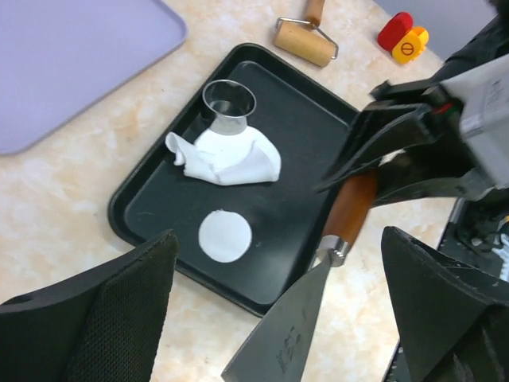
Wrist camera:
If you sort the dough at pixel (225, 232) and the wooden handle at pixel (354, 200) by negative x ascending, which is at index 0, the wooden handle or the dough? the wooden handle
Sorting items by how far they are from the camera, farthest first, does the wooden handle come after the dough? yes
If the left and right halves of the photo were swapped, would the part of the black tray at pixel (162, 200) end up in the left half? no
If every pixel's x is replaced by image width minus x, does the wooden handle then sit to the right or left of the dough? left
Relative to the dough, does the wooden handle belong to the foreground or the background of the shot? the foreground
